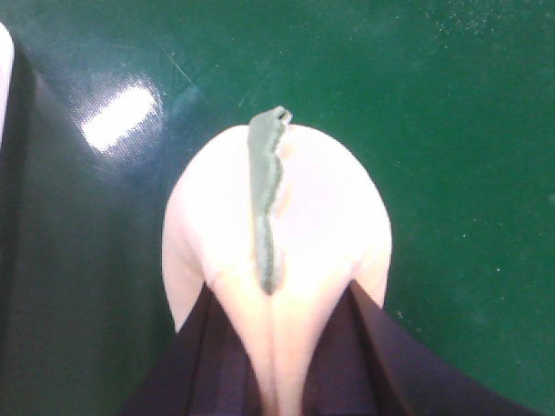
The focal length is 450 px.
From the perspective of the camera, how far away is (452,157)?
0.193 meters

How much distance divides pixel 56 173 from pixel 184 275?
9.6 centimetres

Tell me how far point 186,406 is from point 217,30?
6.99 inches

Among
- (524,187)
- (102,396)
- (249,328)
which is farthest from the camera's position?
(524,187)

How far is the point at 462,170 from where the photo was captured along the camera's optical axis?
0.191m

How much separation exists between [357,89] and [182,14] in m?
0.090

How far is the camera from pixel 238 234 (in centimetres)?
9.7

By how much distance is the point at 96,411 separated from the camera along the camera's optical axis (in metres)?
0.161

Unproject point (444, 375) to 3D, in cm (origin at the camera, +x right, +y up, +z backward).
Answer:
(2.7, -2.7, -7.5)

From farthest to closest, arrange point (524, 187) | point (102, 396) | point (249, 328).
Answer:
point (524, 187), point (102, 396), point (249, 328)

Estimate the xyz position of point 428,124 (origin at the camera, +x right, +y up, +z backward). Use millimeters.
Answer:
(67, 37, -198)

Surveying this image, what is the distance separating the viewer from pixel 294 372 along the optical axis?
0.091 meters

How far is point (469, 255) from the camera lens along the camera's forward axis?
0.181 m

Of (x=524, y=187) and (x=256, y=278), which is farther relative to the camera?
(x=524, y=187)

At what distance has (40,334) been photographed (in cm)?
16.5

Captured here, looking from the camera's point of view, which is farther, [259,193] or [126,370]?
[126,370]

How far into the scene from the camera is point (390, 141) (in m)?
0.201

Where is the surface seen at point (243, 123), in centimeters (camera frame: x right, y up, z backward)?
(-1.5, 3.7, -19.7)

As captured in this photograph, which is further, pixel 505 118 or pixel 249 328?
pixel 505 118

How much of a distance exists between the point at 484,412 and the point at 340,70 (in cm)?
16.7

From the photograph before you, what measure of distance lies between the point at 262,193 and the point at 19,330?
12.1cm

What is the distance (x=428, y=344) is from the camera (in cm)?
18.1

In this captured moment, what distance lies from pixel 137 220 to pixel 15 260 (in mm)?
46
